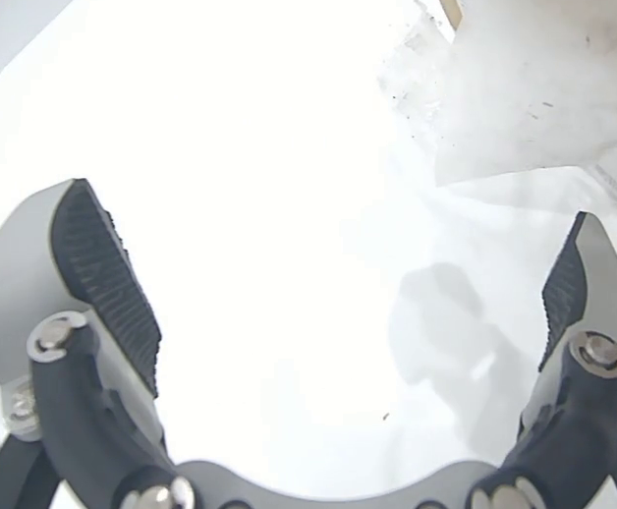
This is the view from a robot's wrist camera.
- From where the camera sits, does the spot at (x=322, y=263) lie nearer than the spot at (x=97, y=188)? (yes/no)
= Yes.
- Give the depth of the spot at (x=153, y=5) relative to the camera. [cm] Digits only.
= 37.3
- I need the actual distance from the spot at (x=153, y=5) to the spot at (x=397, y=183), not the on-screen one. [cm] Digits only.
= 27.7
- Camera-to-spot at (x=449, y=40) range? [cm] Digits only.
= 23.8
- Using depth, how far is the spot at (x=322, y=263) from the spot at (x=97, y=188)? [cm] Digits only.
= 21.0
- Which is closer to where the photo was taken from, the spot at (x=1, y=151) or the spot at (x=596, y=262)?
= spot at (x=596, y=262)
